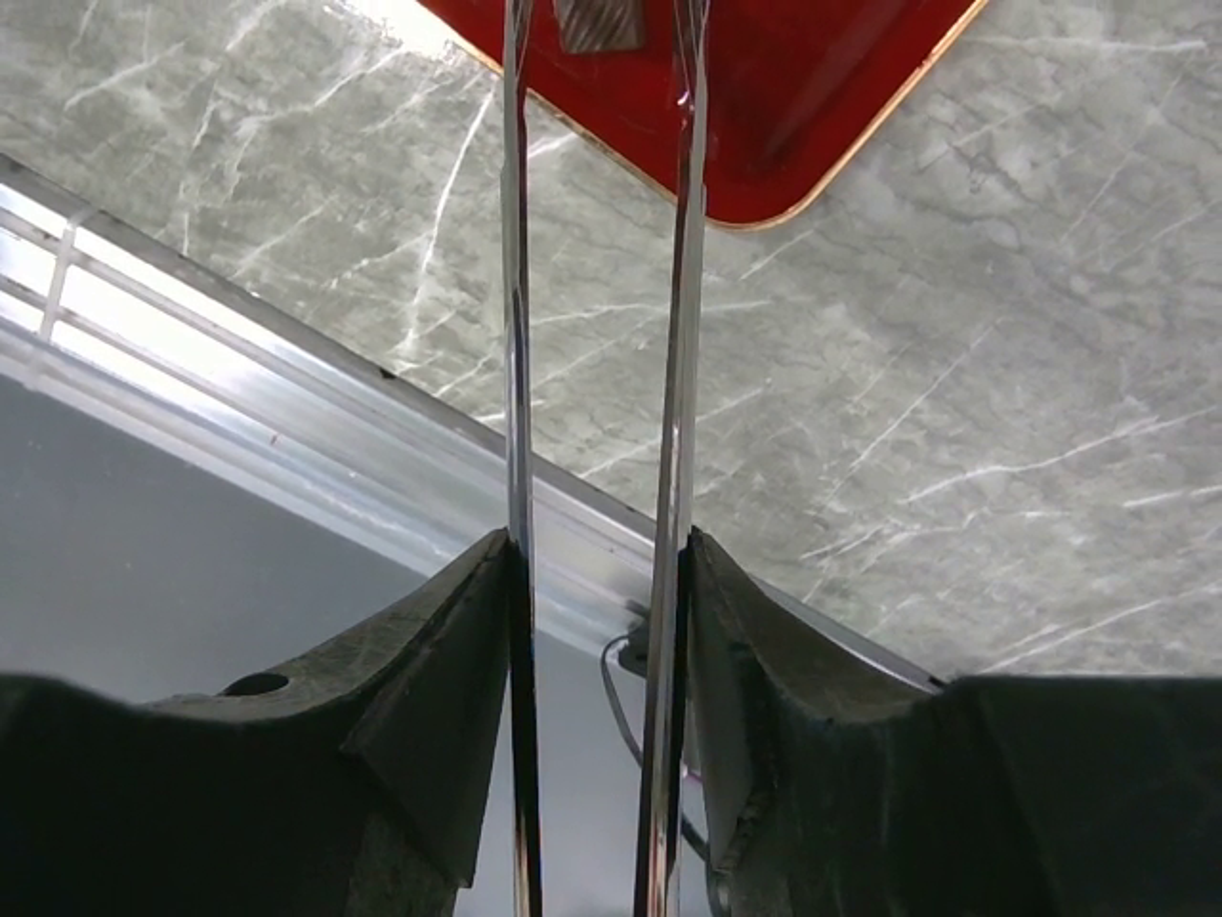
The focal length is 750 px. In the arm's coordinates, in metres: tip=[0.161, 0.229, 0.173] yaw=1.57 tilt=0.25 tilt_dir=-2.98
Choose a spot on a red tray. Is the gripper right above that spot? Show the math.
Red tray: at (808, 75)
Where the gripper would land: (633, 247)
Error right in the image ≈ 0.057 m
Error up in the image ≈ 0.060 m
Image right, in the arm's axes = (cos(yaw), sin(yaw)) = (cos(1.57), sin(1.57)) = (0.001, 1.000)
Image up, in the arm's axes = (-sin(yaw), cos(yaw)) = (-1.000, 0.001)
Move = error right × image right + error up × image up = 0.057 × (0.001, 1.000) + 0.060 × (-1.000, 0.001) = (-0.060, 0.057) m
Goal = tip + move = (0.161, 0.229) + (-0.060, 0.057) = (0.101, 0.286) m
Length of the move = √((-0.060)² + 0.057²) = 0.083 m
Lined up (within 0.02 m)? 0.083 ≥ 0.02, so no
